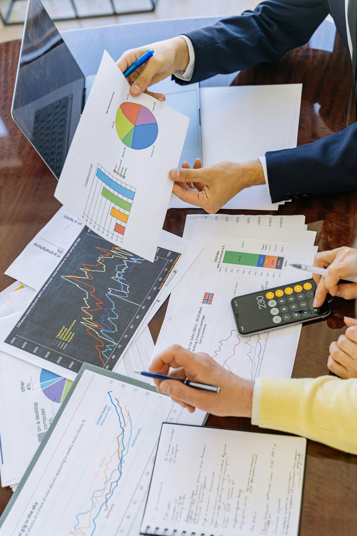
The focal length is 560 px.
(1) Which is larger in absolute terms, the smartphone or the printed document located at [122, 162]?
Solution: printed document
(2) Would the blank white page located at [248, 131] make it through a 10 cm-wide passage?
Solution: No.
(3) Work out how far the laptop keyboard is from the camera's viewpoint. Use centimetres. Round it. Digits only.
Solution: 91
